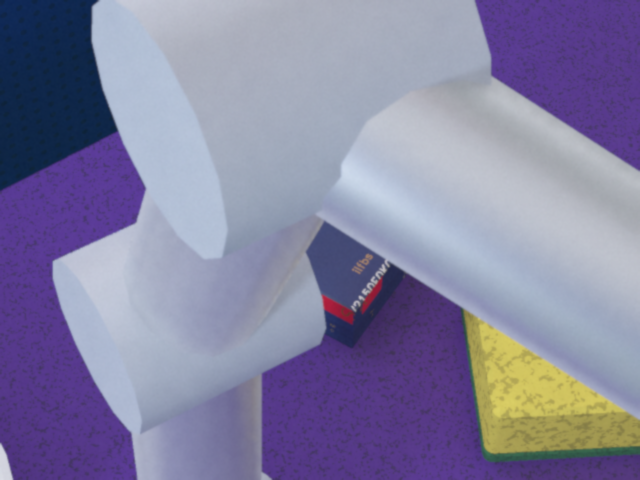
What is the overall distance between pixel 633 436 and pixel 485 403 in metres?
0.058

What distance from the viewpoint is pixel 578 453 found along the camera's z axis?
2.054ft

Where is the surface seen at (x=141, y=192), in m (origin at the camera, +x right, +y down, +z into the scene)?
(-0.077, -0.020, 0.700)

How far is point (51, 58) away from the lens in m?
0.972

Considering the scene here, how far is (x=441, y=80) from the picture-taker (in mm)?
293

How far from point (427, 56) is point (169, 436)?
0.689ft

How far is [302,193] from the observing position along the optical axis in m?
0.290

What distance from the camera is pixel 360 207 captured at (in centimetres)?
29.6

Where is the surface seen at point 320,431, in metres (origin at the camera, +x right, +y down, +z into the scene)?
(0.000, 0.075, 0.633)

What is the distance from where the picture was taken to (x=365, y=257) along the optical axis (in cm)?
64.8

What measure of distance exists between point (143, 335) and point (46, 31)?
0.568 m

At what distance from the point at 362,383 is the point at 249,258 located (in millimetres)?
303

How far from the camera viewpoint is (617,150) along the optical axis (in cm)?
72.1

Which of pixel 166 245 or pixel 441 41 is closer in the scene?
pixel 441 41

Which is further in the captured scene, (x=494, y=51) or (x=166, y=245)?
(x=494, y=51)

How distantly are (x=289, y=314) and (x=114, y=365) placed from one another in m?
0.048

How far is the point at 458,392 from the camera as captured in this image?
645 millimetres

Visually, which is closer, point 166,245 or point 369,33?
point 369,33

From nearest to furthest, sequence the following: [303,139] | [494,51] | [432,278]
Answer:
1. [303,139]
2. [432,278]
3. [494,51]

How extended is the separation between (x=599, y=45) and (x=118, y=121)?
47.6cm

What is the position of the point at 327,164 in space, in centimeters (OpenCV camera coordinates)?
(0.1, -1.3, 28.9)

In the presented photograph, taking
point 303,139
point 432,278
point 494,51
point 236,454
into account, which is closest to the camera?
point 303,139

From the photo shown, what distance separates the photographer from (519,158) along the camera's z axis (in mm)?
292
